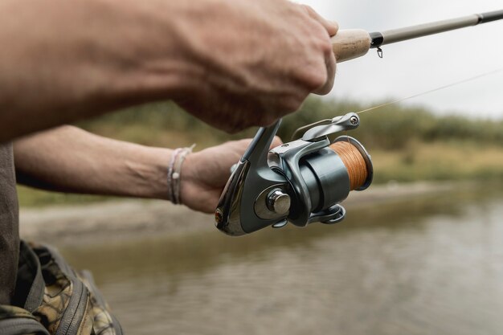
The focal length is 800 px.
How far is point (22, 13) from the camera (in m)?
0.429
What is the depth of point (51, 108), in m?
0.438
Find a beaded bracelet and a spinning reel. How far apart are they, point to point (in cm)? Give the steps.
Beaded bracelet: at (176, 173), depth ~ 72.9 cm
Spinning reel: at (294, 178), depth ~ 60.4 cm
Gap in the image plane ~ 10.1 cm
Depth gap = 72.9 - 60.4 = 12.5 cm
Distance = sqrt(gap in the image plane**2 + depth gap**2) = sqrt(10.1**2 + 12.5**2) = 16.1 cm
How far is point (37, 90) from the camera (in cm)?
43.1
